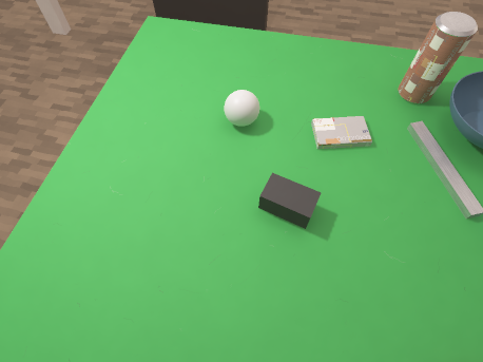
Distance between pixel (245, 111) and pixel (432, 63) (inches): 11.0
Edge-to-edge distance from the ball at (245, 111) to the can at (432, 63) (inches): 9.5
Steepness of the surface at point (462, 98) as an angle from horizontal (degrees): 49
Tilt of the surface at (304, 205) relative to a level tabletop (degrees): 0
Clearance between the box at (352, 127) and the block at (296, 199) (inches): 3.6
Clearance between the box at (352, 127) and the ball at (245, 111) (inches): 3.4
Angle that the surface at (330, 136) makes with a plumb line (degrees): 90
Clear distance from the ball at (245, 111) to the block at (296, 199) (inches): 4.1
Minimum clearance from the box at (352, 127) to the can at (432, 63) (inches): 3.4
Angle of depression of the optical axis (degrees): 59
